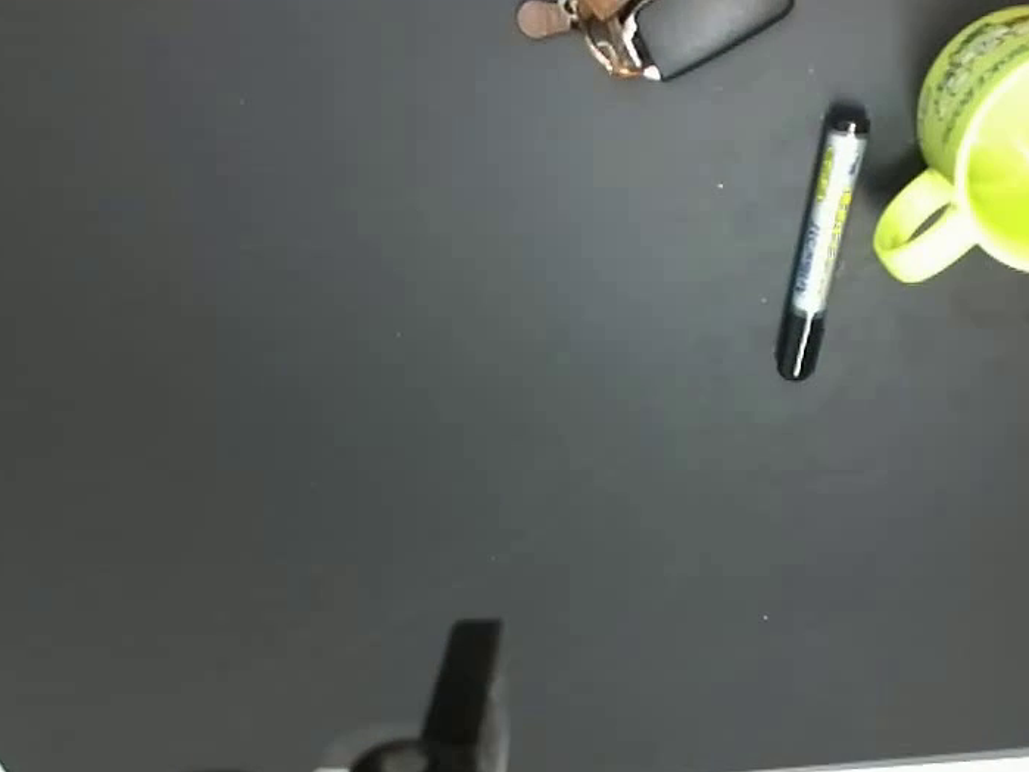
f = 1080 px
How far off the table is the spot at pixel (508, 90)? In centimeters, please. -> 0.0
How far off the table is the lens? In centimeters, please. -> 52.3
